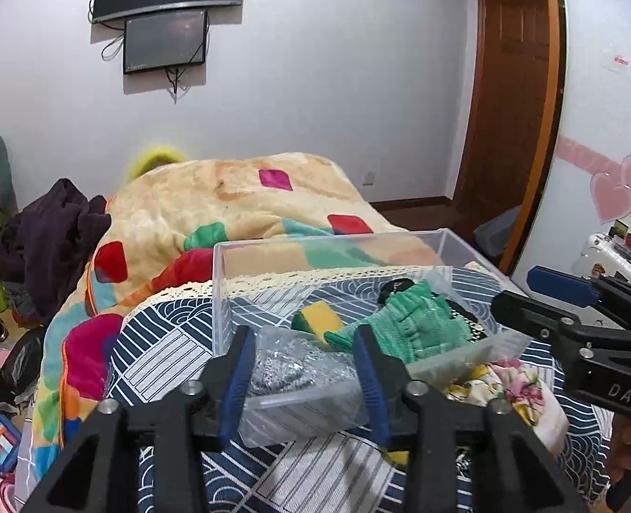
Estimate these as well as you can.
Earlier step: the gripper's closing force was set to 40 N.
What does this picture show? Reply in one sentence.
A black and blue gripper is held over a bed where a clear plastic bin holding a green knitted item, a sponge and other things sits on patterned bedding, with a wooden door in the background.
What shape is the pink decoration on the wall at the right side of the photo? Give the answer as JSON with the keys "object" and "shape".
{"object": "pink wall decoration", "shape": "heart"}
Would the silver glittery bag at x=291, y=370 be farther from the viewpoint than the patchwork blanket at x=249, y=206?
no
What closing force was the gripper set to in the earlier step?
The gripper's closing force was set to 40 N.
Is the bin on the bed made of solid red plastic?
No, the bin is clear, see-through plastic.
